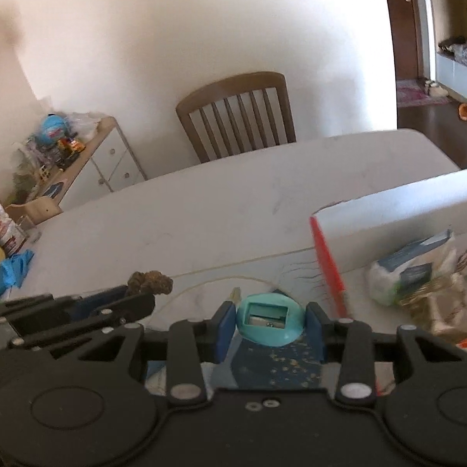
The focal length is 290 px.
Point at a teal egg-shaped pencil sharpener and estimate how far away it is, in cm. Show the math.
Location: (268, 318)
Endpoints: (270, 293), (270, 346)
Size in pixels = 346 - 293 = 53 px
Actual size ~ 2.7 cm
Depth = focal length * actual size / size in pixels = 290 * 2.7 / 53 = 14.8 cm
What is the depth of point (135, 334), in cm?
8.2
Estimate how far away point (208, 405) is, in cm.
5.3
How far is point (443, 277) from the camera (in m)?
0.28
